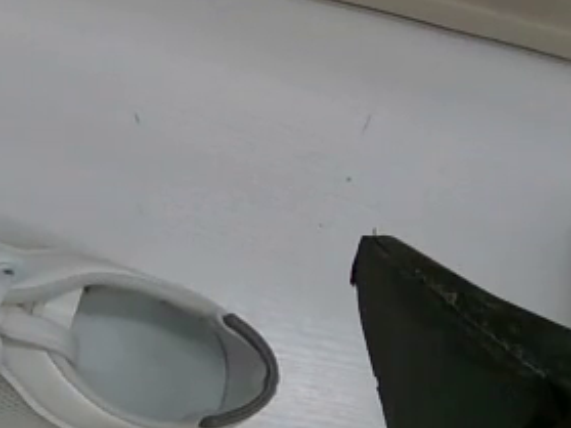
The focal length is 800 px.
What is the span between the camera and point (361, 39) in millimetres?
445

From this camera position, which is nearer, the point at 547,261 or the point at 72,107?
the point at 72,107

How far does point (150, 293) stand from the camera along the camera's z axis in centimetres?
28.9

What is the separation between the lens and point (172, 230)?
37.0 centimetres

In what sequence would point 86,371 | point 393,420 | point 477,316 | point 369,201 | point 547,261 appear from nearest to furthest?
point 477,316 → point 393,420 → point 86,371 → point 369,201 → point 547,261

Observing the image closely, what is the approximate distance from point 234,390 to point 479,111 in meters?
0.235

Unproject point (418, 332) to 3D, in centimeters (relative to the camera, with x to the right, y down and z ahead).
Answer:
(1.9, 1.7, 12.3)

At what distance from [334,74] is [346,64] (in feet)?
0.035

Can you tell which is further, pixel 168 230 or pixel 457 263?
pixel 457 263

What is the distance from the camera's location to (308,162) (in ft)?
1.349

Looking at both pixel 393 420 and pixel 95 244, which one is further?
pixel 95 244

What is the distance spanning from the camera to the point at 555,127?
0.494 metres

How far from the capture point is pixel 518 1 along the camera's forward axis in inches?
18.43

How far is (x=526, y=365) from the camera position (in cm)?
9.1

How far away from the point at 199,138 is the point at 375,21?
13.3 cm

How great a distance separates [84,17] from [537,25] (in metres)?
0.258

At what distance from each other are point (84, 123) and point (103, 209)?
0.041 meters

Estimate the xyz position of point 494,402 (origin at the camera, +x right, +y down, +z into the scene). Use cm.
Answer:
(2.3, 2.1, 9.7)

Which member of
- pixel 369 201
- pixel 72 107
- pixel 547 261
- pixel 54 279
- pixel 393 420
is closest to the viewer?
pixel 393 420

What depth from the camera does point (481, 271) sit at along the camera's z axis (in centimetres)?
44.5

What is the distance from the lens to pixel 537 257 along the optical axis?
464 millimetres

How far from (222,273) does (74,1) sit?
0.488ft

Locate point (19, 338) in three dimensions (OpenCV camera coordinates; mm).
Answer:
(-85, 40, 249)
